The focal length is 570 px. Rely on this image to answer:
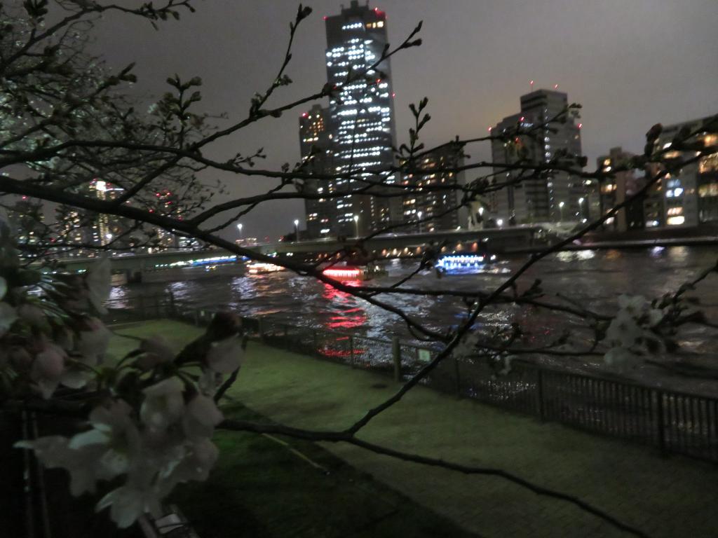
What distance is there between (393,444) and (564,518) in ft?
10.5

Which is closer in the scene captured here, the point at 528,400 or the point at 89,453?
the point at 89,453

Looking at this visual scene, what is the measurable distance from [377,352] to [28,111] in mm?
10466

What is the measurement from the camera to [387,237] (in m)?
64.1

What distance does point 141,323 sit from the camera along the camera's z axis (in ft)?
84.4

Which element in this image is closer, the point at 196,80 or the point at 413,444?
the point at 196,80

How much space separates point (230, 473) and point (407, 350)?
254 inches

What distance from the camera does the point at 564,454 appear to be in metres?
8.21

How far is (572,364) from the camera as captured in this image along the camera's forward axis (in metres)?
17.0

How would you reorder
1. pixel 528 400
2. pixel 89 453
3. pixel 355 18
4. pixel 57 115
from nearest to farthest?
pixel 89 453
pixel 57 115
pixel 355 18
pixel 528 400

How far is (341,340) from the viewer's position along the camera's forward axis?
15.4 m

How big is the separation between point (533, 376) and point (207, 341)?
972 centimetres

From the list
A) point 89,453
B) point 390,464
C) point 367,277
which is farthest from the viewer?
point 367,277

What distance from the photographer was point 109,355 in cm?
158

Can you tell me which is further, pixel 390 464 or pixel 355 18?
pixel 390 464

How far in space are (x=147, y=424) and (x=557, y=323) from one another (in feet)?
87.1

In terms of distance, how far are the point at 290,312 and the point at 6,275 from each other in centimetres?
3513

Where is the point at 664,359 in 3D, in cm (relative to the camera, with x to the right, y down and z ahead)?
(944, 281, 1748)

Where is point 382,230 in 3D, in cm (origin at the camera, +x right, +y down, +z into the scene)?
(14, -23, 346)

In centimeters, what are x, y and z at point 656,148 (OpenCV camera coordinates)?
(147, -60, 279)

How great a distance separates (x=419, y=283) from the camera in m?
55.4

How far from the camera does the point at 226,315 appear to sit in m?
1.14

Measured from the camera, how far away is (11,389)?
1.43 m
